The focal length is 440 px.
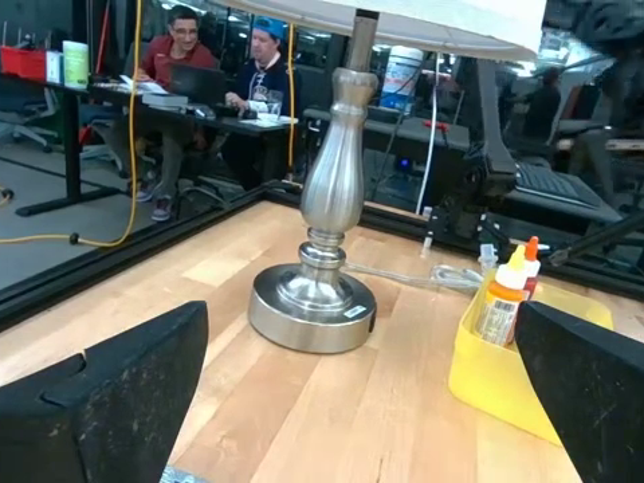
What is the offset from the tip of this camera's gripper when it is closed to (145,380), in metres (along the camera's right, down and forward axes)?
(-0.043, 0.004, -0.033)

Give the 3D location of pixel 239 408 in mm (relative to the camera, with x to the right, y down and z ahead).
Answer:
(-62, 127, 328)

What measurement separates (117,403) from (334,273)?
0.371 metres

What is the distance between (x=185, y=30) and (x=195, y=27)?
5.9 centimetres

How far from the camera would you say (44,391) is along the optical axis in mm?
62

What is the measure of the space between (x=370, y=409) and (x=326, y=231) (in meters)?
0.164

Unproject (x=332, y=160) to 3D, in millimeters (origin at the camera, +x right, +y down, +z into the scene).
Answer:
(9, -73, 394)

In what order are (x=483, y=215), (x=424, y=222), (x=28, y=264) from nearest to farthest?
(x=483, y=215) → (x=424, y=222) → (x=28, y=264)

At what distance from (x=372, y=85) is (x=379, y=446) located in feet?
0.950

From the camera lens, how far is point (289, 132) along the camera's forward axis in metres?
2.328

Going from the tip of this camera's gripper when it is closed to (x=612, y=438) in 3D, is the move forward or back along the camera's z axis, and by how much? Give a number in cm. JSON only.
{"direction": "back", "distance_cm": 3.4}

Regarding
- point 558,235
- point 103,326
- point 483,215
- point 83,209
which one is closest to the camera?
point 103,326

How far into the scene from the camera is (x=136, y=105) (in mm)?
2207

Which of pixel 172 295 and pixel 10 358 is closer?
pixel 10 358

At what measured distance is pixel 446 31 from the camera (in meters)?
0.311

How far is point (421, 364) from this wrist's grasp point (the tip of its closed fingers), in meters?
0.345

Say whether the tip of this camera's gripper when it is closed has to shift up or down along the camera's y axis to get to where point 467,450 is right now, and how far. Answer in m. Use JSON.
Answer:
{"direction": "down", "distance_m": 0.140}

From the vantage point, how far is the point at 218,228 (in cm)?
67.2

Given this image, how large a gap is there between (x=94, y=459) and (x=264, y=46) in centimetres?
277.9

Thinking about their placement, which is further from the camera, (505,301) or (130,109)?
(130,109)

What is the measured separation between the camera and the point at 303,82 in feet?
8.573

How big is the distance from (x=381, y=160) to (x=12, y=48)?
2262mm

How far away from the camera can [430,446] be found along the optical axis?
32.7 centimetres

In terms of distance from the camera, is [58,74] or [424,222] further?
[58,74]

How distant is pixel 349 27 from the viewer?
15.31 inches

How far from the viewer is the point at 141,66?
8.960 ft

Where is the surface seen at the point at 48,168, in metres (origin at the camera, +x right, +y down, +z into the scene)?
(-2.135, -0.572, 3.403)
